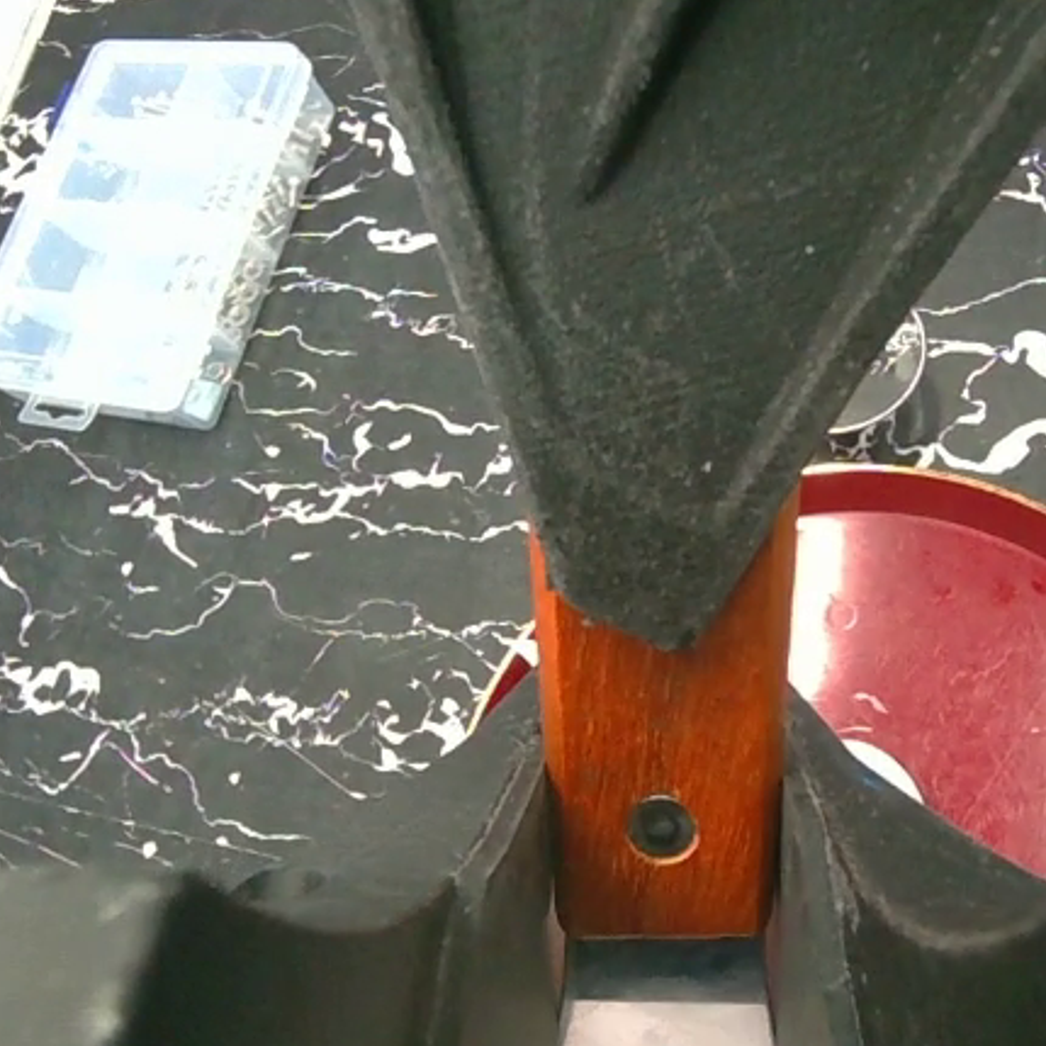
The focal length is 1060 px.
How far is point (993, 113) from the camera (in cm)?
6.4
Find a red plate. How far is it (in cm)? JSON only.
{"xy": [1005, 660], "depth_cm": 39.3}
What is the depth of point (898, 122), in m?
0.066
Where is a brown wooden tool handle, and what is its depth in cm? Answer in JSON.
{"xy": [660, 721], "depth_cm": 9.7}
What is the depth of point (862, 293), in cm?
7.0
